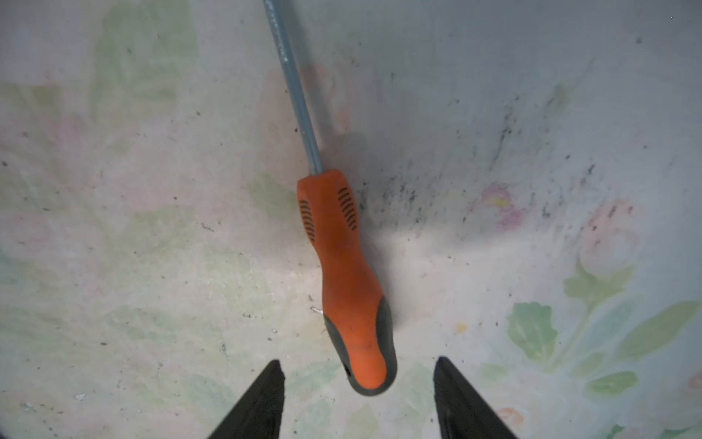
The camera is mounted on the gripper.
Prompt: From this vantage point, how far off is the screwdriver near 344,273 (metres)?
Response: 0.103 m

Prompt: What depth would a depth sensor at the camera report for the point at 461,398 (metres)?
Response: 0.070 m

Prompt: Measured from the camera, is the point at 218,411 farther than the point at 322,78?
Response: yes

Prompt: quick q: the point at 619,370 under 0.12 m from the cam?
Response: no

Prompt: Which is farther out, the point at 644,229 or the point at 159,144?
Response: the point at 644,229

Prompt: What is the true 3D distance from the point at 159,144 to the screwdriver near 344,273 (metres)?
Response: 0.088 m

Prompt: is the point at 116,194 closer than 0.05 m to the camera
Response: no

